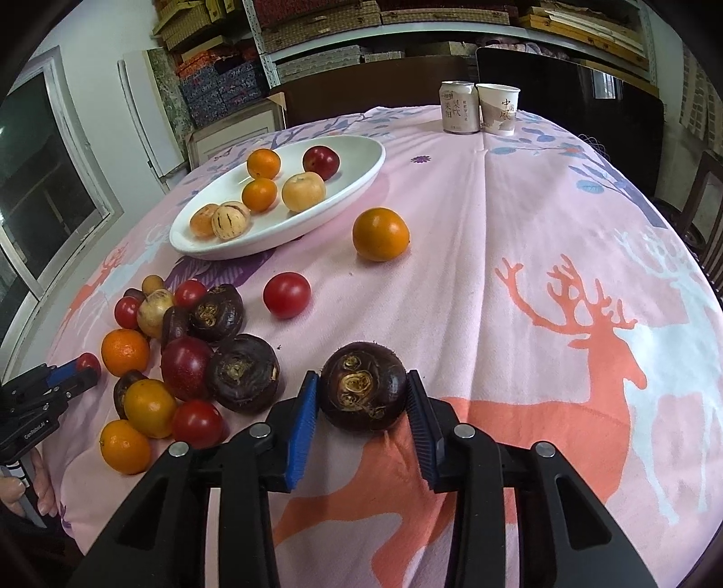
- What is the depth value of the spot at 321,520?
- 9.2 cm.
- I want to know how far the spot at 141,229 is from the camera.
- 37.5 cm.
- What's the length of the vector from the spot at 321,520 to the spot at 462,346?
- 10.7 cm.
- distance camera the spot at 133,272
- 28.6 cm.
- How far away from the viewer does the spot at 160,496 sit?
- 4.5 cm.
